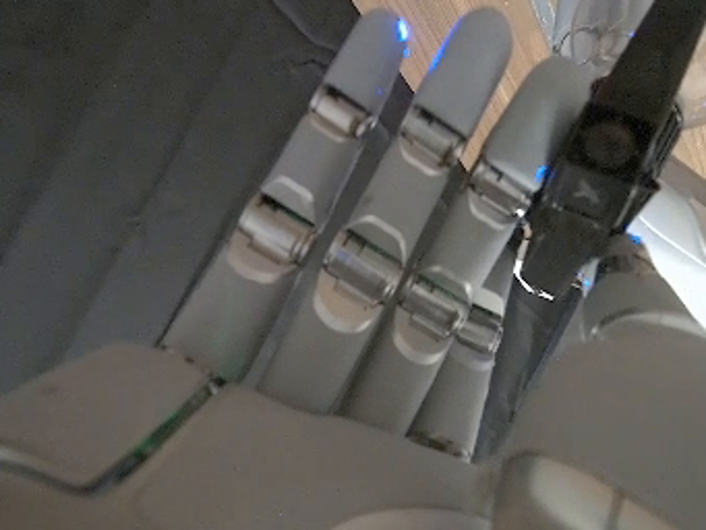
<question>What is the distance between the camera and the surface at (222, 96)? Reply in plain English.</question>
<answer>56.8 centimeters or so.</answer>
<question>So how far away from us is the surface at (112, 61) in this picture? Reply in plain English.</question>
<answer>I'd say 51.1 centimeters.</answer>
<question>Need to know the nearer one: the surface at (121, 334) or the surface at (7, 139). Reply in plain English.</question>
<answer>The surface at (7, 139) sits closer.</answer>
<question>Report the depth value at the surface at (25, 96). Reply in plain English.</question>
<answer>It's about 48.3 centimeters away.</answer>
<question>So how far away from us is the surface at (75, 121) in this picture? Reply in plain English.</question>
<answer>Close to 50.4 centimeters.</answer>
<question>Give me the depth of the surface at (21, 152). Reply in plain English.</question>
<answer>I'd say 48.8 centimeters.</answer>
<question>What's the distance between the surface at (21, 152) and the surface at (112, 61)? Reply in plain English.</question>
<answer>Somewhere around 12.1 centimeters.</answer>
